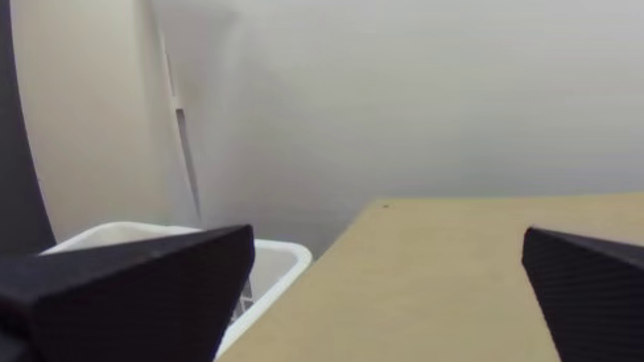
Prompt: Depth of the surface at (61, 40) from the viewer, in cm? Just the number.
Response: 88.4

Prompt: Is the surface at (87, 44) located more distant from the camera compared to the surface at (487, 227)? Answer yes or no.
Response: Yes.

Prompt: Please tell me whether the surface at (627, 223) or the surface at (42, 268) is farther from the camera.
Response: surface at (627, 223)

